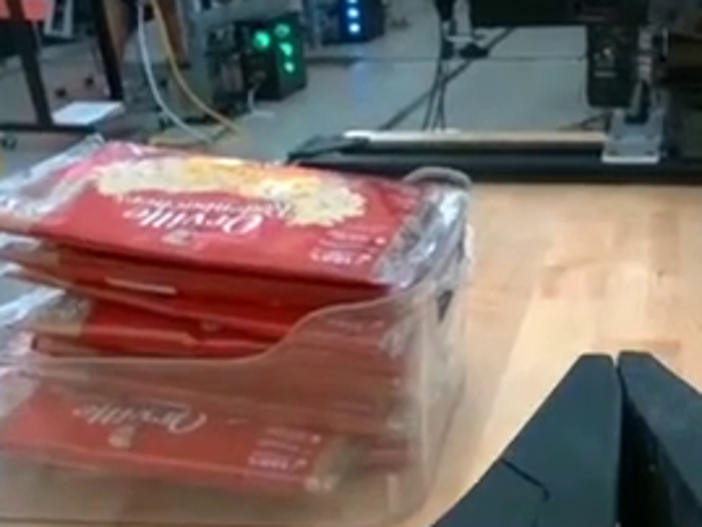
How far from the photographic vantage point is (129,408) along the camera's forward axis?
377mm

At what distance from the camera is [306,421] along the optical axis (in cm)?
34.8

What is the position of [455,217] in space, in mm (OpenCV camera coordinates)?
(47, -21, 380)

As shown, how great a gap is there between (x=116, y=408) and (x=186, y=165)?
0.352ft

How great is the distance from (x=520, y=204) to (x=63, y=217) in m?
0.426

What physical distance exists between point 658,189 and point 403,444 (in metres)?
0.434

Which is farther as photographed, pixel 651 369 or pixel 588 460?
pixel 651 369

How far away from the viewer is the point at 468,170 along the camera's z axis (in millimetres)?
759

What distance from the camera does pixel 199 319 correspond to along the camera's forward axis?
1.141ft

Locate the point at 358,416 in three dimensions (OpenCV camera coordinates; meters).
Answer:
(0.004, 0.060, 0.343)

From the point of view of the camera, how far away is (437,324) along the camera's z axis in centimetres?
35.6

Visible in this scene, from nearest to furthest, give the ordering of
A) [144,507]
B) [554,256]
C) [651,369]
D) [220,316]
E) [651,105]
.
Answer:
1. [651,369]
2. [220,316]
3. [144,507]
4. [554,256]
5. [651,105]

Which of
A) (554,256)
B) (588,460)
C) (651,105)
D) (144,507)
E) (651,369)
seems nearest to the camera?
(588,460)

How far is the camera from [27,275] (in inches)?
14.73

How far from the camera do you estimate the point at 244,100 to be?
4.837 m

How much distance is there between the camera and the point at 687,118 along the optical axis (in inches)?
26.83

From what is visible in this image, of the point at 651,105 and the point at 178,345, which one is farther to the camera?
the point at 651,105

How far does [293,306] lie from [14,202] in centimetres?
11.5

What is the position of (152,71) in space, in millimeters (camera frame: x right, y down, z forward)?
(-974, -979, 4622)

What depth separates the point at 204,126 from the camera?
14.501 ft

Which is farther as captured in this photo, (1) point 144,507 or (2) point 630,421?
(1) point 144,507

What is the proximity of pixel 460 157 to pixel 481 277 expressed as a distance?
0.231 metres

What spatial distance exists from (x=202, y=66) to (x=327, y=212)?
175.40 inches
